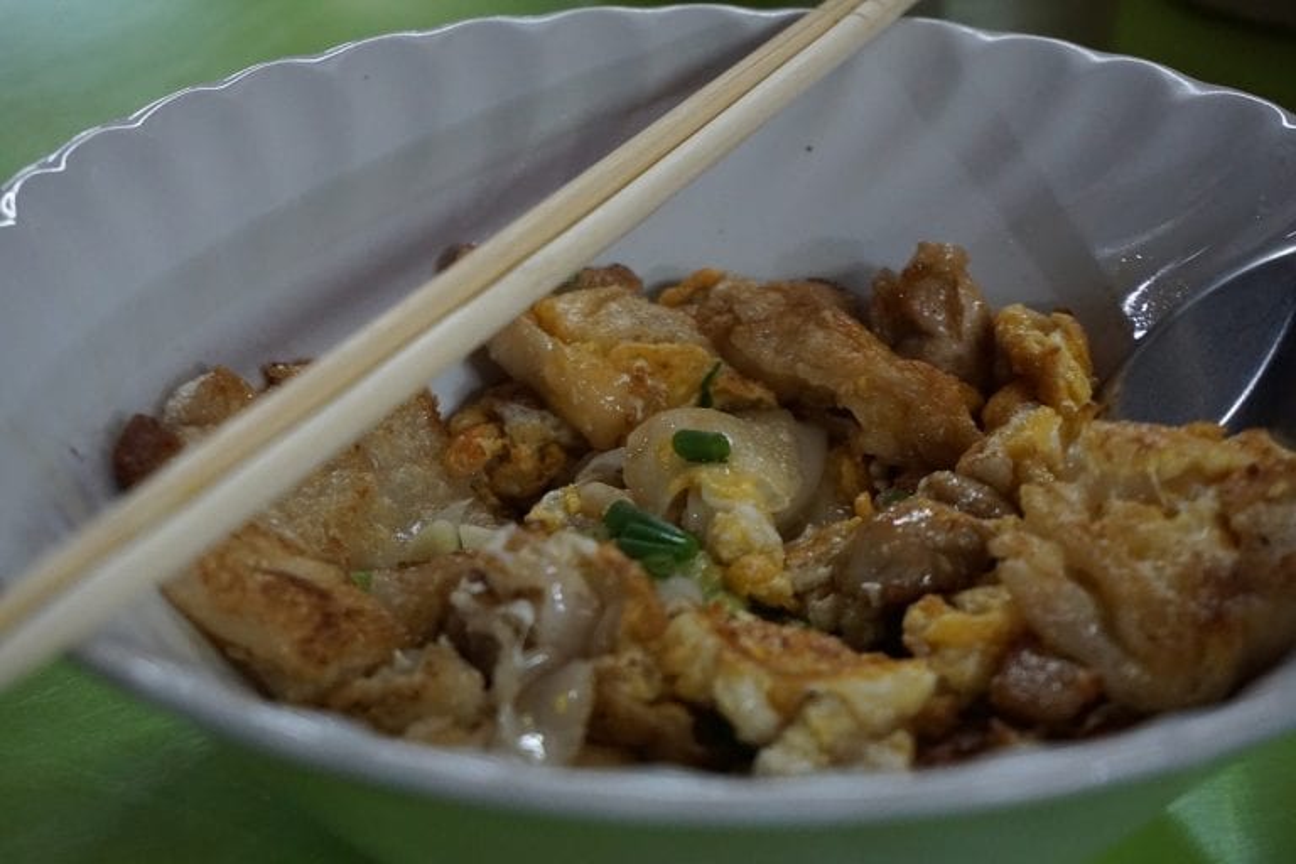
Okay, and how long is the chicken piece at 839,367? Looks like 52 millimeters.
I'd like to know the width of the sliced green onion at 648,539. About 7 millimeters, judging by the image.
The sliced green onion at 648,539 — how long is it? About 14 millimeters, I think.
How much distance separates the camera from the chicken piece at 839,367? The chicken piece at 839,367 sits about 336 millimeters away.
